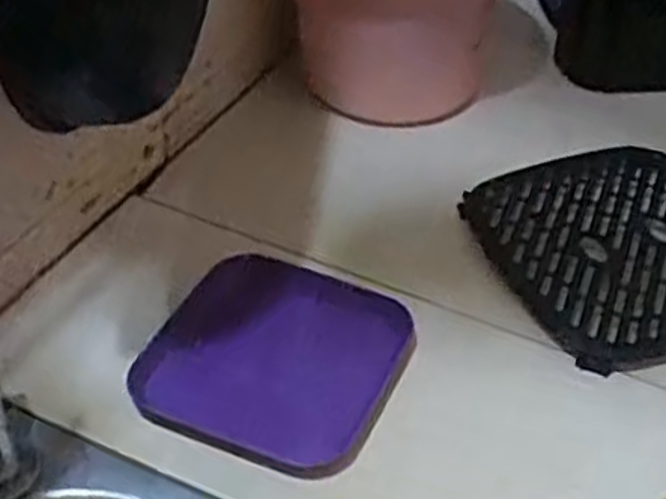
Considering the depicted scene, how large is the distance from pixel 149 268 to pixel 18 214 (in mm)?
91

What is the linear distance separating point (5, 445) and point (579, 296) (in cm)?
36.5

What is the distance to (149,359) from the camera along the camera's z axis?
0.586 m

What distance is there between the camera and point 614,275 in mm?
634

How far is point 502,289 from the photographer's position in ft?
2.101

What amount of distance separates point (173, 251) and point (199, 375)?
0.124 metres

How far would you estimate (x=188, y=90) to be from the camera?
754 millimetres

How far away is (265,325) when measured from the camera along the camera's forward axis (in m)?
0.598

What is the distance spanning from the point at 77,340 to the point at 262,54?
0.287m

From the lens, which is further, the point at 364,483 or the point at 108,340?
the point at 108,340

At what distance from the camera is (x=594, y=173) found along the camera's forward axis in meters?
0.713

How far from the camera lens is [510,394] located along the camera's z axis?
580mm

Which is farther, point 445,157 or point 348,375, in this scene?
point 445,157

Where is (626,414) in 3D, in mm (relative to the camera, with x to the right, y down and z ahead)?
(183, 103, 567)

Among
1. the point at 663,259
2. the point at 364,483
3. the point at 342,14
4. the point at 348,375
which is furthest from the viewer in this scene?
the point at 342,14

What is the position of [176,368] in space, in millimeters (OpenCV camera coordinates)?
(-94, 73, 586)

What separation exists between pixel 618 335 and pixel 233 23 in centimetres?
38.5

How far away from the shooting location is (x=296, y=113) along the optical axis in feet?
2.645

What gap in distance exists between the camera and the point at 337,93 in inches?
30.76

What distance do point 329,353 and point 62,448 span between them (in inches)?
6.40

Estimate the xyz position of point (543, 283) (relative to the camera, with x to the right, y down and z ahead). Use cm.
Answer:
(14.5, 2.3, 63.6)

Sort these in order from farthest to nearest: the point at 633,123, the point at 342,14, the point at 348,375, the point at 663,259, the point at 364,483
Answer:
1. the point at 633,123
2. the point at 342,14
3. the point at 663,259
4. the point at 348,375
5. the point at 364,483

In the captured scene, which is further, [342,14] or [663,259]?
[342,14]
